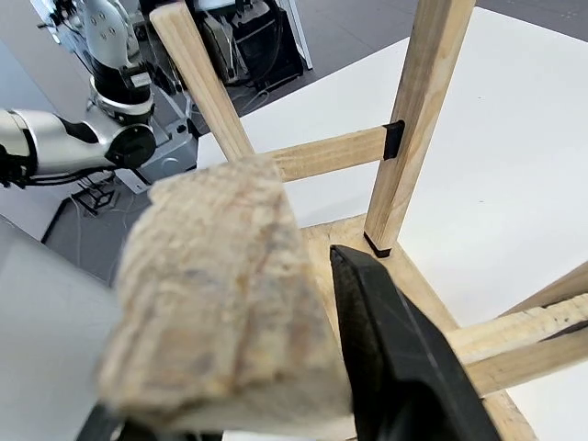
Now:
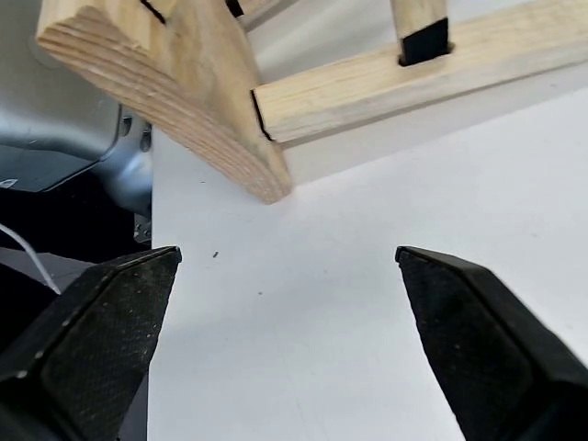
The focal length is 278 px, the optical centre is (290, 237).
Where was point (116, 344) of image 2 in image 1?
on the gripper
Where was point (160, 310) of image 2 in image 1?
on the gripper
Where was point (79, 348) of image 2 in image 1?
on the gripper
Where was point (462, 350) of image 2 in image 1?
on the gripper
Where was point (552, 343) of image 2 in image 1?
on the gripper
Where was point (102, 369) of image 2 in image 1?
on the gripper
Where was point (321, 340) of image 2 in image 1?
out of view
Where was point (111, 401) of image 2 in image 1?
on the gripper
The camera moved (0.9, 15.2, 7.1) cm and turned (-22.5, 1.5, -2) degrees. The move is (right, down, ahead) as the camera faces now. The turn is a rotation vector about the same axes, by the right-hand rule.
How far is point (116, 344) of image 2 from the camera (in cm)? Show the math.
In image 1: it moves with the camera, so can't triangulate
Depth ≈ 6.6 cm
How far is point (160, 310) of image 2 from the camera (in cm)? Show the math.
In image 1: it moves with the camera, so can't triangulate
Depth ≈ 8.6 cm
